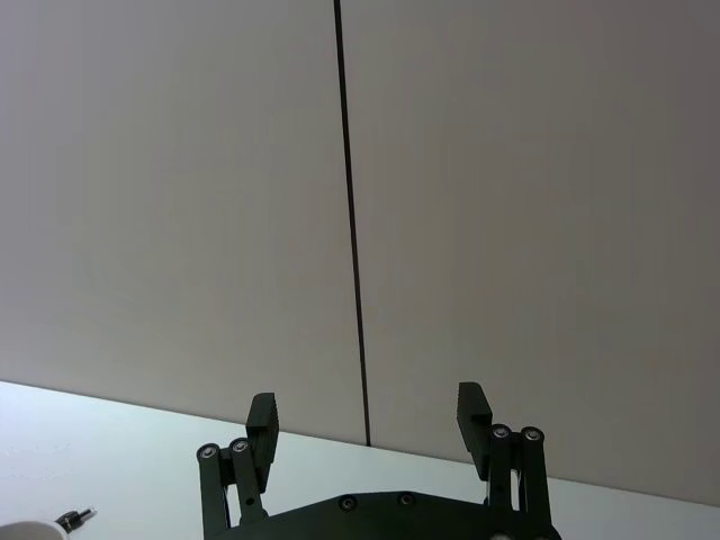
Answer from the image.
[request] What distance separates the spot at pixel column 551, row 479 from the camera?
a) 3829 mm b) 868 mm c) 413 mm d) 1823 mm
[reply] c) 413 mm
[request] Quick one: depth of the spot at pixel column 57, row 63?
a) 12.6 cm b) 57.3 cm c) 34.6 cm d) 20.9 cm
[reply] c) 34.6 cm
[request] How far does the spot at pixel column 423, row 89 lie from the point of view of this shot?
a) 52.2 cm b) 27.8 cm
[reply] b) 27.8 cm
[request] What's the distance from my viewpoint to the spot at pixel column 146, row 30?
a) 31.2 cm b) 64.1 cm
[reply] a) 31.2 cm
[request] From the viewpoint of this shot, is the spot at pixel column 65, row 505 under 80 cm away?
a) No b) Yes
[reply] b) Yes
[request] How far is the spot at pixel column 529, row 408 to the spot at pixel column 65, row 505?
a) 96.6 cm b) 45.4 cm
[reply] b) 45.4 cm
